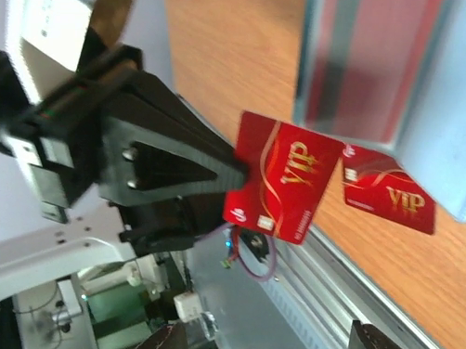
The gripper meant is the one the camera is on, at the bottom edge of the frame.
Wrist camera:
how much left or right till im lined up with the red credit card seen at (291, 160)

12 millimetres to the right.

vertical distance from gripper axis to the red credit card seen at (291, 160) (gripper frame)?

14 millimetres up.

In the direction the gripper is pointing, how far off is the red credit card seen at (291, 160)?

114 millimetres.

